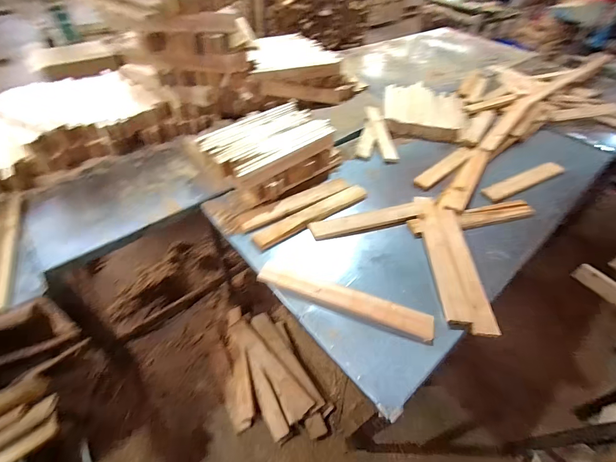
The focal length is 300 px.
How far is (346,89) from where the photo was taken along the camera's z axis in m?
1.79

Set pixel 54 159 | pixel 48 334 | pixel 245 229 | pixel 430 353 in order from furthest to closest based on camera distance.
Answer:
pixel 48 334
pixel 54 159
pixel 245 229
pixel 430 353

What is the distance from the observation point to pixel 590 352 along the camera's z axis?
1.48 m

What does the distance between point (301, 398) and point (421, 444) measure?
1.640 ft

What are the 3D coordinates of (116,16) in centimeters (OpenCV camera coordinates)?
(-74.0, -82.7, 117.5)

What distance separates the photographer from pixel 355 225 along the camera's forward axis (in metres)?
1.10

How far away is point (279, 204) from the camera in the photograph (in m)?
1.16

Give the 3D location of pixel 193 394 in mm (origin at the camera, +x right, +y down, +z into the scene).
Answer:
(-481, 685, 1278)

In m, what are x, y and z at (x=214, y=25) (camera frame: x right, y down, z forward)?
(-0.381, -0.842, 1.246)

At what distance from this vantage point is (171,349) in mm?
1398

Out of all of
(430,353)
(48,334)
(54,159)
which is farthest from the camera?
(48,334)

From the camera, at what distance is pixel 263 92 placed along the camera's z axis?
1605mm

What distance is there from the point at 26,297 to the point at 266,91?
1323 mm

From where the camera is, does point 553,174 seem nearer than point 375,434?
No

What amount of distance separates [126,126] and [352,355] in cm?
126.3

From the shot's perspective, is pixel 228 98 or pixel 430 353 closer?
pixel 430 353

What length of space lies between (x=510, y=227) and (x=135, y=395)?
161.7 cm

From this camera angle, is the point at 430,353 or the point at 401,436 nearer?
the point at 430,353

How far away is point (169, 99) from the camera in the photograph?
4.485 ft

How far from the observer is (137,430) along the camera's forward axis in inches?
45.88

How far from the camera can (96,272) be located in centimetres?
155.5

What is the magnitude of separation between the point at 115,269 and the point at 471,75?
2481 mm

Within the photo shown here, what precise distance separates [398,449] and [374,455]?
0.331 feet
